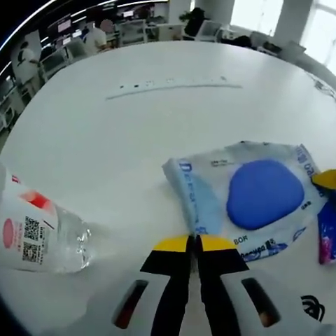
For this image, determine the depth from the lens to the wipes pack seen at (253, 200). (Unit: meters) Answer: Around 0.127 m.
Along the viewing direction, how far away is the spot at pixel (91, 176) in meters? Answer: Around 0.167 m.
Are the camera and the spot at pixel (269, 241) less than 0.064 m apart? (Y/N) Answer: N.
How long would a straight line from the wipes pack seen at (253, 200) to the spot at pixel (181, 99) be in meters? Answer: Around 0.201 m.
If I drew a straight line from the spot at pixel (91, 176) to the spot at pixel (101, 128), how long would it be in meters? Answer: Around 0.085 m.
